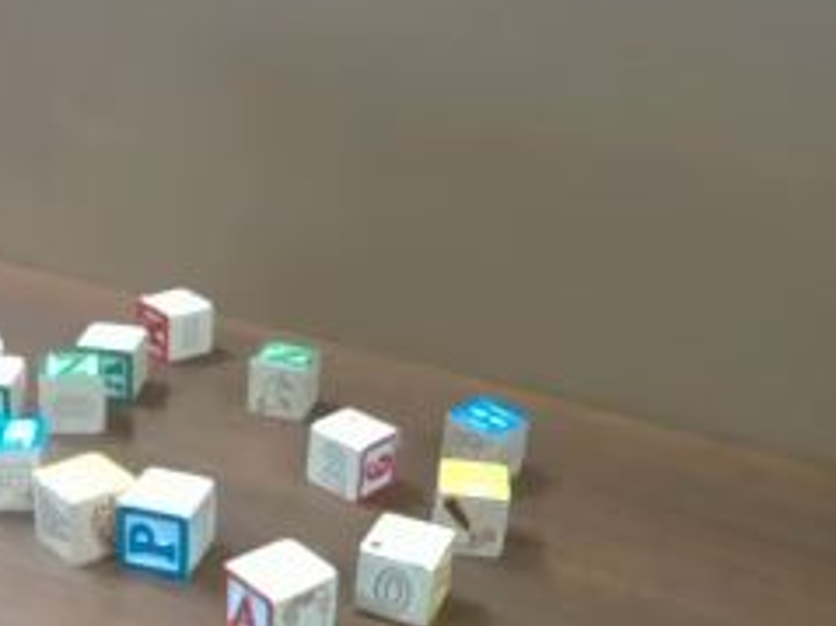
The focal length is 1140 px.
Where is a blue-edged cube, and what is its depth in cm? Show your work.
Position in the image: (5, 445)
Edge pixels: (5, 417), (5, 508)
Span in pixels = 508 - 417 = 91 px
True span ~ 3.8 cm
Depth = focal length * true span / span in pixels = 1140 * 3.8 / 91 = 47.6 cm
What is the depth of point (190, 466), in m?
0.525
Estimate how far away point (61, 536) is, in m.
0.445
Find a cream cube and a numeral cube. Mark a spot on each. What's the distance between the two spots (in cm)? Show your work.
Cream cube: pixel (407, 543), depth ~ 42.8 cm
Numeral cube: pixel (278, 578), depth ~ 40.1 cm
Difference in the image plane ~ 4.6 cm
Depth difference = 42.8 - 40.1 = 2.7 cm
Distance = sqrt(difference in the image plane**2 + depth difference**2) = sqrt(4.6**2 + 2.7**2) = 5.3 cm
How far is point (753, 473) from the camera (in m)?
0.586
